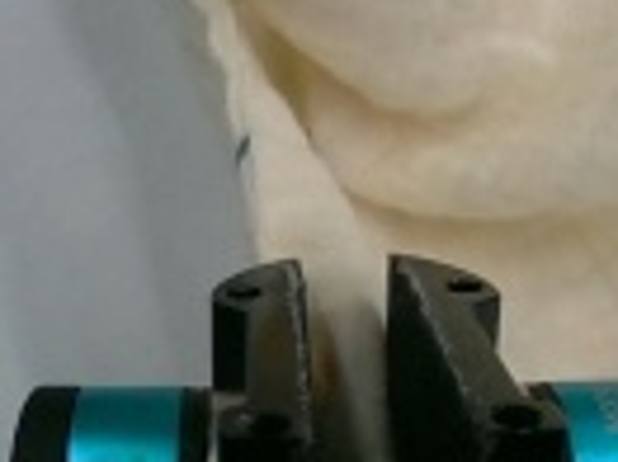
The spot at pixel (266, 384) appears at a camera distance of 0.079 m.
The straight-line distance between the spot at pixel (115, 172) and the spot at pixel (238, 139) is 0.029 m.
The 3D distance between the spot at pixel (507, 157) and the spot at pixel (266, 384) comes to 0.061 m.
Out of the spot at pixel (115, 172) and the spot at pixel (507, 157), closest to the camera is the spot at pixel (507, 157).
The distance between the lens and the spot at pixel (375, 190) is 0.136 m.
Measured from the camera, the farther of the spot at pixel (238, 139) and the spot at pixel (58, 11) is the spot at pixel (58, 11).
As the crow flies, the spot at pixel (58, 11) to the spot at pixel (592, 195) is 0.093 m.
